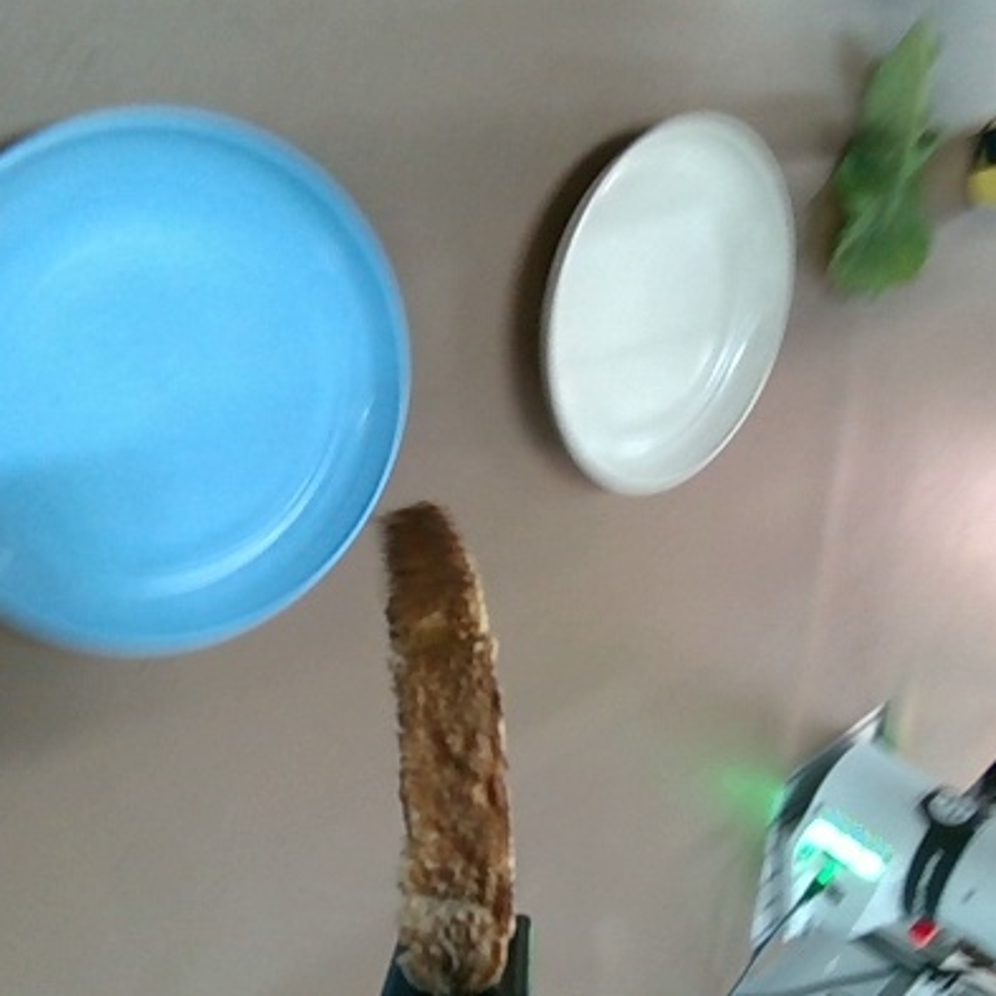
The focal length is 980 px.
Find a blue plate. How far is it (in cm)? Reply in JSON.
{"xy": [142, 377], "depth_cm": 37.0}
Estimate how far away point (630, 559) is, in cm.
64.0
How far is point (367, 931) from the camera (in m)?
0.59
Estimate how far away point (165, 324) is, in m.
0.37
